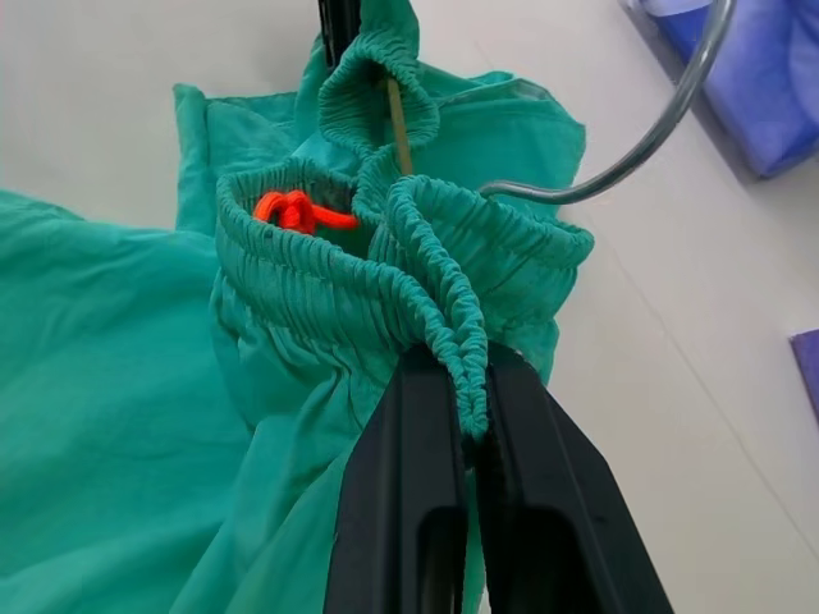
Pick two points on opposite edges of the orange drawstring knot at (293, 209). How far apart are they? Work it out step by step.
Real size ≈ 2.6 cm
Edges: (260, 199), (353, 228)
Size in pixels = √((353 - 260)² + (228 - 199)²) = 97 px
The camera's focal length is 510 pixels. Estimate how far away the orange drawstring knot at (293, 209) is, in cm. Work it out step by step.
Distance from the camera = focal length · real size / size in pixels = 510 · 2.6 / 97 = 13.7 cm
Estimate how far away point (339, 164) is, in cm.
18.0
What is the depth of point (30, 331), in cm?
16.6
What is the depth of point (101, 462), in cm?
15.7
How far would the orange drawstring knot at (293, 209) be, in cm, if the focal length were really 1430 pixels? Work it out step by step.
Distance from the camera = focal length · real size / size in pixels = 1430 · 2.6 / 97 = 38.3 cm
